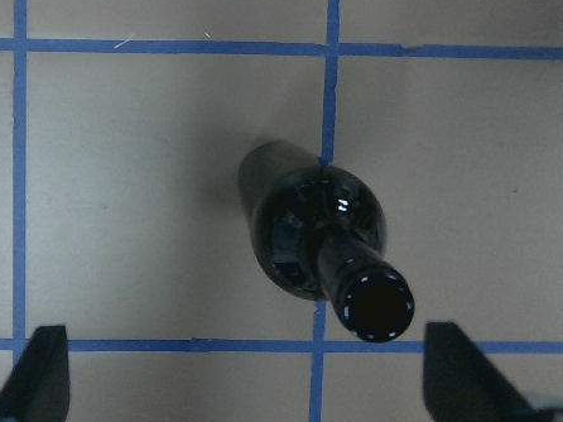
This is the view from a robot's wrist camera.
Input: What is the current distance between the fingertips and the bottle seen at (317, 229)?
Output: Estimated at 5.1 inches.
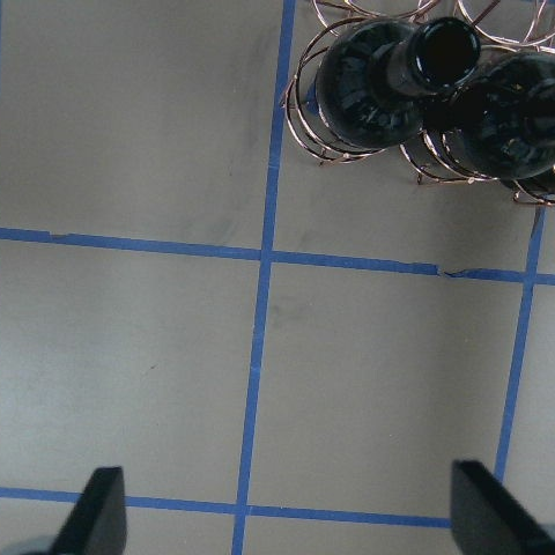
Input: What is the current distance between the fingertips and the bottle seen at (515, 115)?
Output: Estimated at 9.2 inches.
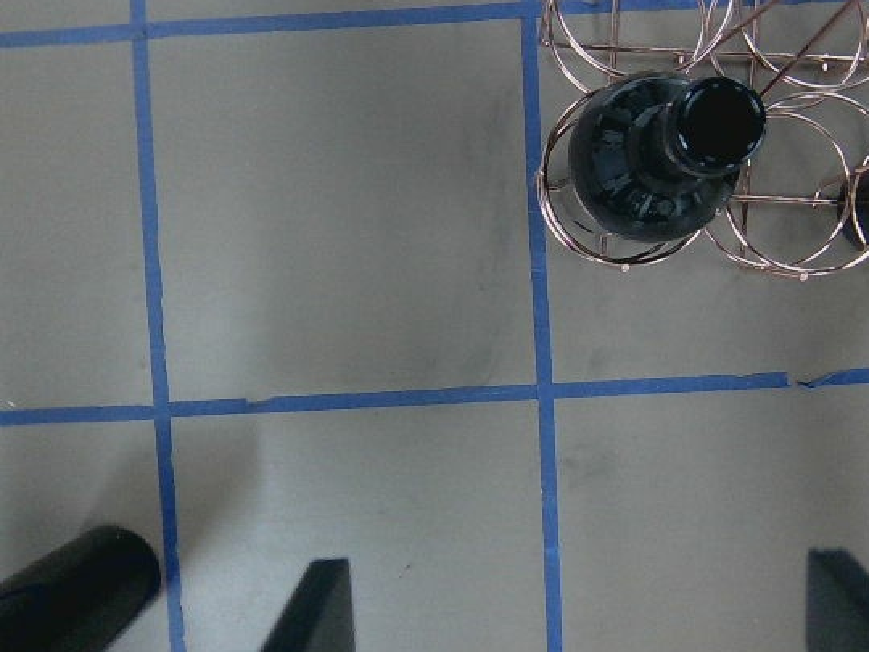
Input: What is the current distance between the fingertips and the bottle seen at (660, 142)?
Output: Estimated at 5.6 inches.
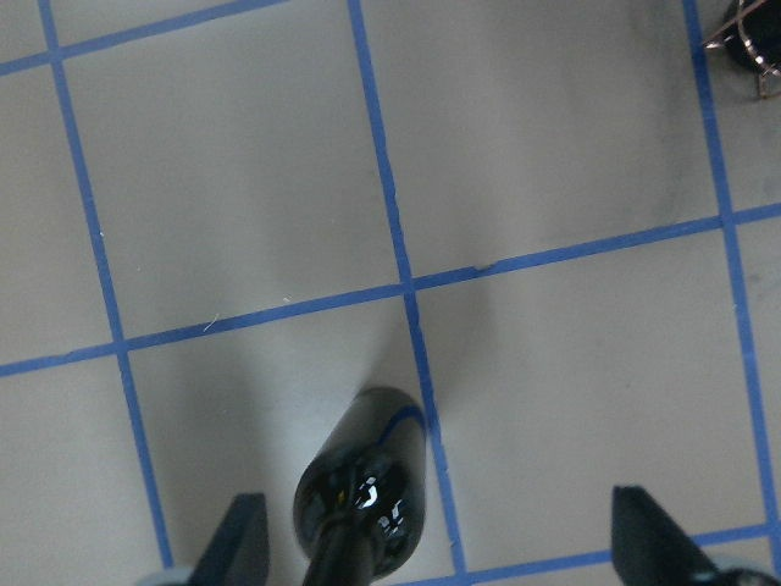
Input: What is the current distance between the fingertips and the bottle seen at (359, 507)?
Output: Estimated at 5.2 inches.
